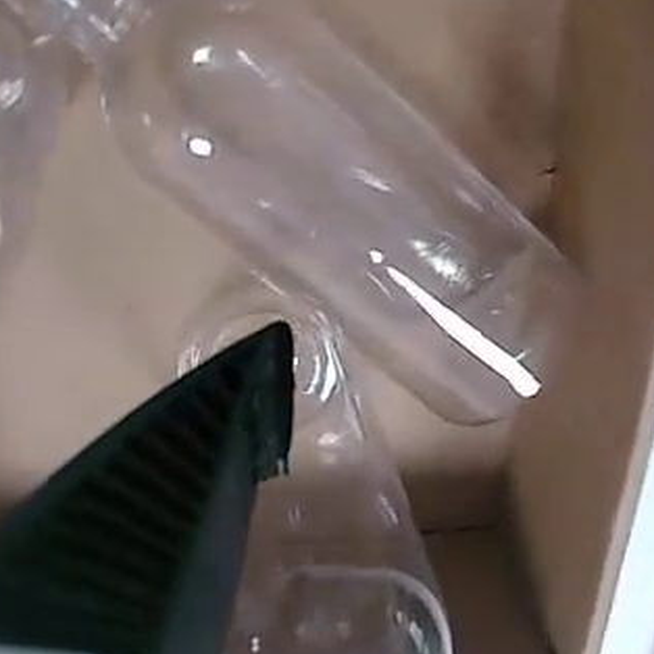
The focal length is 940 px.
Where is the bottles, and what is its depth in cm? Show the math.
Location: (328, 203)
Edge pixels: (135, 15), (548, 349)
Size in the image = sqrt((548 - 135)**2 + (349 - 15)**2) = 531 px
Physical size ~ 11.9 cm
Distance from the camera = focal length * physical size / size in the image = 940 * 11.9 / 531 = 21.1 cm
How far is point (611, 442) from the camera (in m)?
0.20
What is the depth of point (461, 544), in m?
0.25
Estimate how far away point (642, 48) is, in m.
0.17
